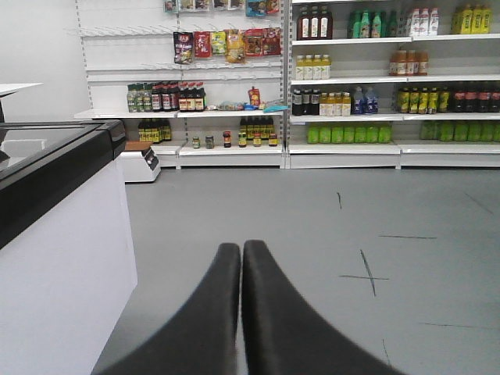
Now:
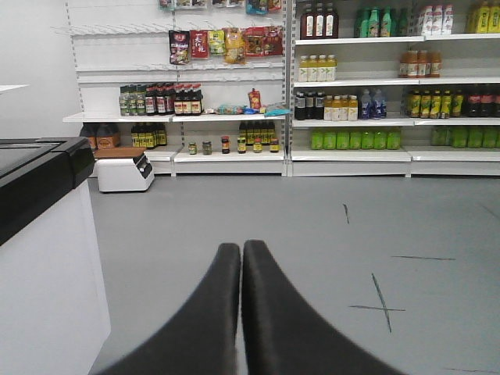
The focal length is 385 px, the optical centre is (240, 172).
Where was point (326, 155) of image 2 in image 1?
[321, 148]
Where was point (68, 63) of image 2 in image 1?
[78, 63]
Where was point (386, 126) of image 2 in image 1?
[377, 121]
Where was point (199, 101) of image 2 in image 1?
[202, 99]
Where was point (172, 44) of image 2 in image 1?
[176, 45]
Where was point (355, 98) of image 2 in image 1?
[348, 94]
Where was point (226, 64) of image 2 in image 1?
[227, 63]
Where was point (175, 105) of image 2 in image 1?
[179, 102]
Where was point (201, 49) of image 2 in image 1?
[203, 49]
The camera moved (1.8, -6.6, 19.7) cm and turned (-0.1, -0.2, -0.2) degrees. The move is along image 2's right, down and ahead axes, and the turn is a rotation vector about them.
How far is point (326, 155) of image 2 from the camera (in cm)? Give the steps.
Match in image 1: (321, 148)
Lens distortion: small
With the camera's turn undone = (321, 148) rotated by (0.1, 0.2, 0.2) degrees = (322, 148)
Parallax in y = 148 - 155 = -7 px, too small to triangulate
Depth by eye: about 302.8 cm
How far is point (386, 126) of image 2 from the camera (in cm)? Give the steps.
Match in image 1: (377, 121)
Lens distortion: small
With the camera's turn undone = (377, 121) rotated by (0.1, 0.2, 0.2) degrees = (379, 121)
Parallax in x = 379 - 386 = -7 px, too small to triangulate
Depth by eye: about 302.9 cm
